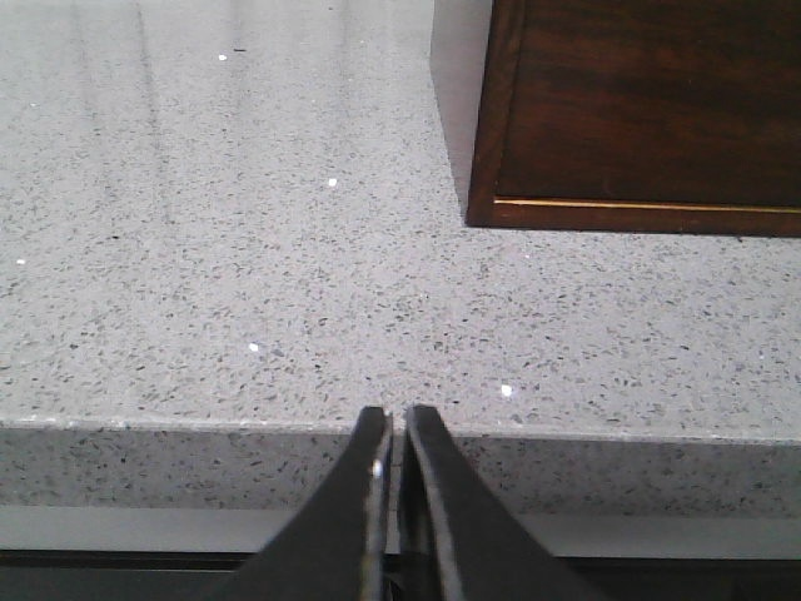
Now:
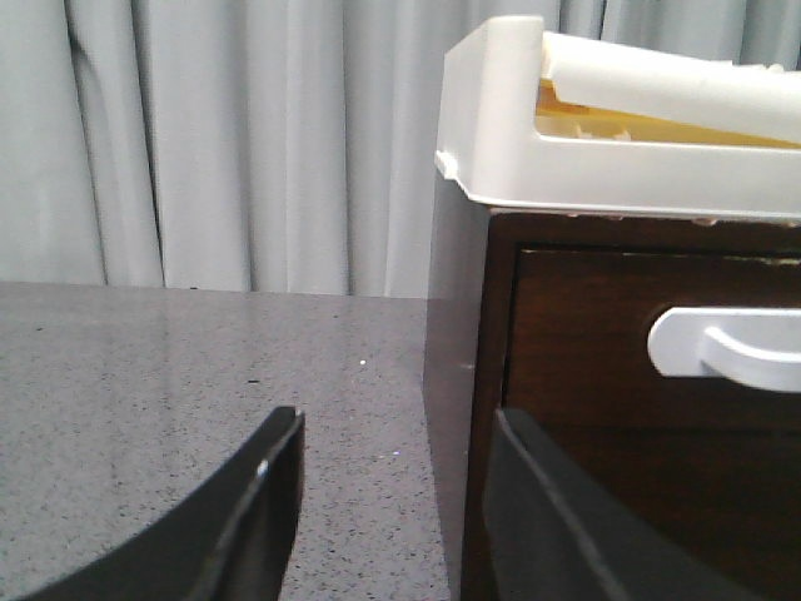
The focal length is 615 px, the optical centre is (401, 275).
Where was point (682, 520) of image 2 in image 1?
[738, 71]
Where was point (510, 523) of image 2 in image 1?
on the gripper
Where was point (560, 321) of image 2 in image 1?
out of view
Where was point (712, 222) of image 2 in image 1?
out of view
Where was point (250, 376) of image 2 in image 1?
[236, 46]
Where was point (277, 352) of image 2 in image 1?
[265, 31]
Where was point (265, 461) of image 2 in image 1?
on the gripper
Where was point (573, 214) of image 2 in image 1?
out of view
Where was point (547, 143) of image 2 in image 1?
out of view
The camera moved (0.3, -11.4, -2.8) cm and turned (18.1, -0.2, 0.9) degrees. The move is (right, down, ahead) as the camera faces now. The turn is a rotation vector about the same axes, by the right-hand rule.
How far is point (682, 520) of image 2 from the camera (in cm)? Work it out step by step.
In image 1: (738, 71)
Lens distortion: small
Corrected for the turn = (738, 71) rotated by (-18.1, 0.2, -0.9) degrees = (722, 267)
Disparity in y = 267 − 520 = -253 px
Pixels from centre = 267 − 275 = -8 px
Depth = (focal length × move down − pixels from centre × move ahead) ÷ disparity = (615 × (-11.4) − (-8) × (-2.8)) ÷ (-253) = (-7011 − 22.4) ÷ (-253) = -7033.4 ÷ (-253) = 27.8 cm
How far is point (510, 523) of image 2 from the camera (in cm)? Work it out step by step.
In image 1: it moves with the camera, so can't triangulate
Estimated depth ≈ 9.6 cm
